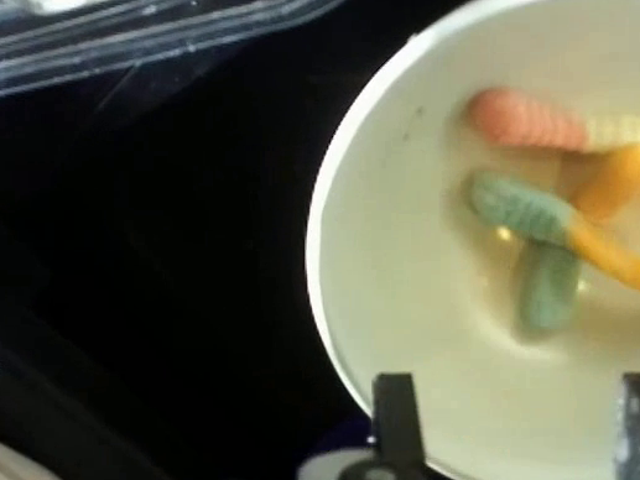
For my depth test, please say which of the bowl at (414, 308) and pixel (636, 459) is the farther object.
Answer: the bowl at (414, 308)
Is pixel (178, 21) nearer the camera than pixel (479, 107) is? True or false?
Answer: true
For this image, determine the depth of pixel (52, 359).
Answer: 9.5 inches
